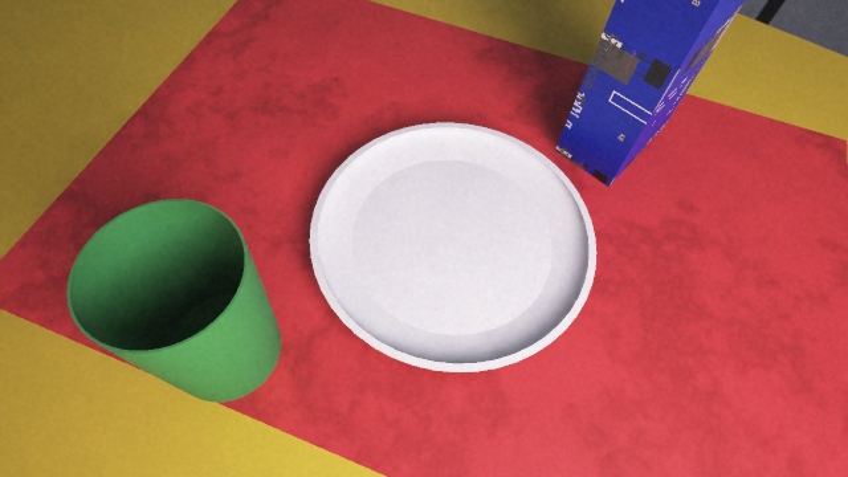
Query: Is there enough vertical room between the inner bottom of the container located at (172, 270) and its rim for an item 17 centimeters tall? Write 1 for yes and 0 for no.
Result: 0
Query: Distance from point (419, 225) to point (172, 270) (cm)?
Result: 14 centimeters.
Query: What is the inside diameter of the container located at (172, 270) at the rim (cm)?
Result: 6 centimeters.
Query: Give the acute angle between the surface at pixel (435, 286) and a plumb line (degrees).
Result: 90 deg.
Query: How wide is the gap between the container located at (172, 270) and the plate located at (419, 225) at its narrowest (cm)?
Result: 3 centimeters.
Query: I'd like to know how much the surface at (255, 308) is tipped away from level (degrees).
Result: 88 deg.
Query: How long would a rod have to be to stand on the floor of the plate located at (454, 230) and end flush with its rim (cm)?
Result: 1 centimeter.
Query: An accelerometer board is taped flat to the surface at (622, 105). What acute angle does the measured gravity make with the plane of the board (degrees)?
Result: 0 deg.
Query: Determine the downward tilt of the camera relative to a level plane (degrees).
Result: 60 deg.
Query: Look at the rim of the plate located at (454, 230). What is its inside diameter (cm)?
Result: 16 centimeters.
